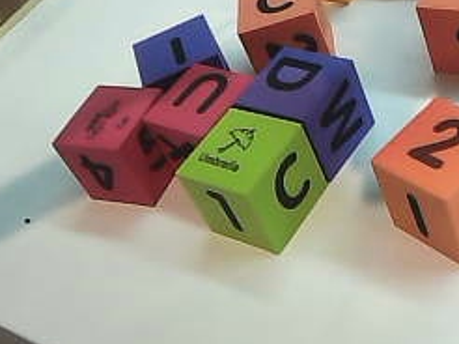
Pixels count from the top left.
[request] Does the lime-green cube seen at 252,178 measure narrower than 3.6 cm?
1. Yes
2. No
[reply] 2
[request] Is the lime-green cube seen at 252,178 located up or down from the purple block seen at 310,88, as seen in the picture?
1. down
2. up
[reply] 1
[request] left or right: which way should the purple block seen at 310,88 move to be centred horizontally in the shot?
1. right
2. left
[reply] 2
